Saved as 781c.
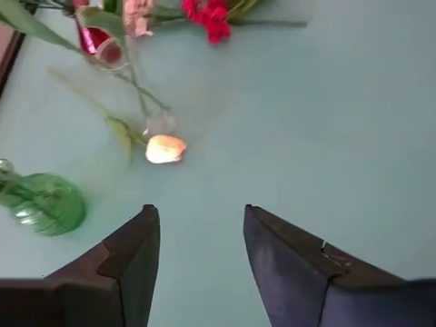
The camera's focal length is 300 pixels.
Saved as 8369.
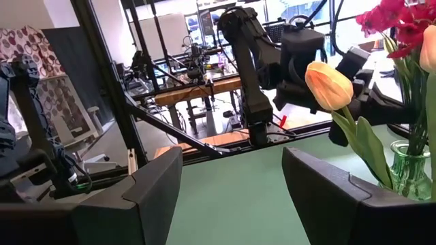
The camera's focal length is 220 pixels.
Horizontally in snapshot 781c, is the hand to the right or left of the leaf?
right
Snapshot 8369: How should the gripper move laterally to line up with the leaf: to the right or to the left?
right
